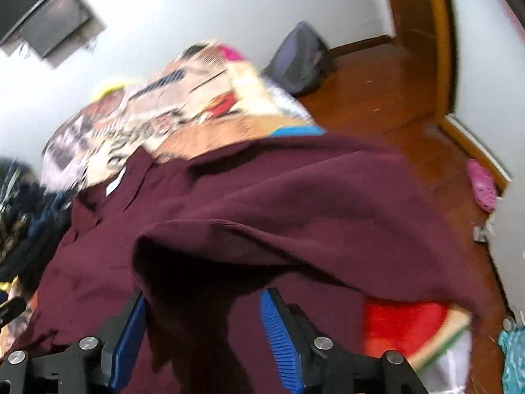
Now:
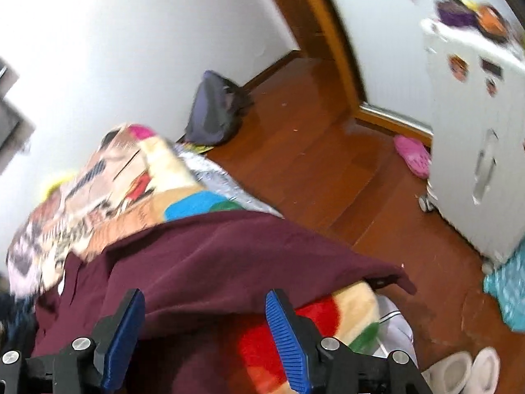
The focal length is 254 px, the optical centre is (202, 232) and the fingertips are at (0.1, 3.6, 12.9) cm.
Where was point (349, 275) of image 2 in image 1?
[452, 283]
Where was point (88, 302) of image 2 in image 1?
[159, 208]
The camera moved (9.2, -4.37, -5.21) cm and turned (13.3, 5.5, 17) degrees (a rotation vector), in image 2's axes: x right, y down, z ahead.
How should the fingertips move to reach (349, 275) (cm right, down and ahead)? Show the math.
Same point in image 1: (452, 283)
Lens distortion: too large to triangulate
Estimated depth ≈ 20.8 cm
Right of the camera ≈ 13.8 cm
Down from the camera ≈ 4.1 cm
From the fingertips = (right, down, depth) − fingertips = (13.8, 4.1, 20.8) − (0.1, 3.6, 12.9) = (13.7, 0.5, 7.9) cm
Would the fingertips close on that exact spot? no
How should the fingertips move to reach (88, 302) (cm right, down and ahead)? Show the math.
Same point in image 1: (159, 208)
Lens distortion: too large to triangulate
Estimated depth ≈ 31.3 cm
Right of the camera ≈ -15.6 cm
Down from the camera ≈ 9.5 cm
From the fingertips = (right, down, depth) − fingertips = (-15.6, 9.5, 31.3) − (0.1, 3.6, 12.9) = (-15.7, 5.9, 18.4) cm
Would the fingertips close on that exact spot? no
